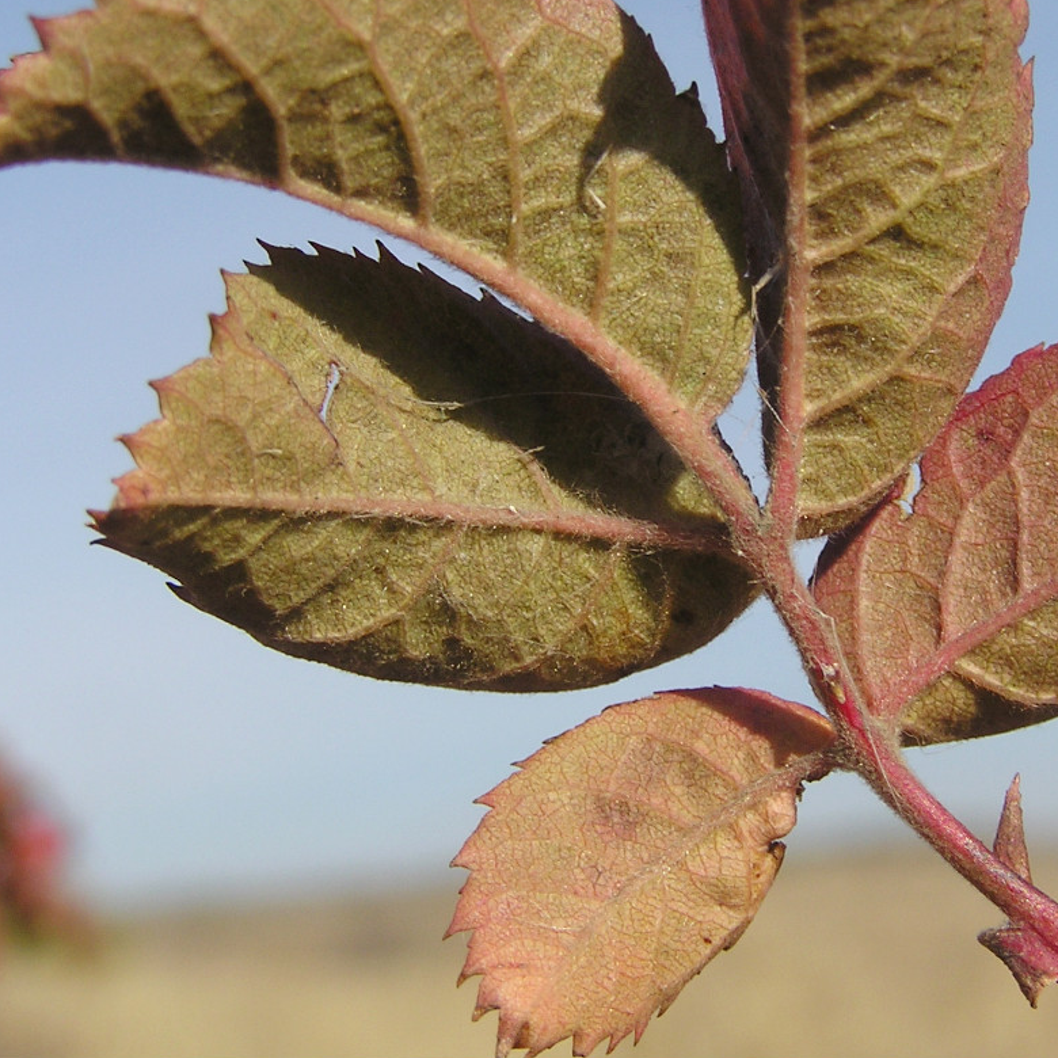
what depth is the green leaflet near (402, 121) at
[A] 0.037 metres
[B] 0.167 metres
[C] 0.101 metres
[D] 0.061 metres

[D] 0.061 metres

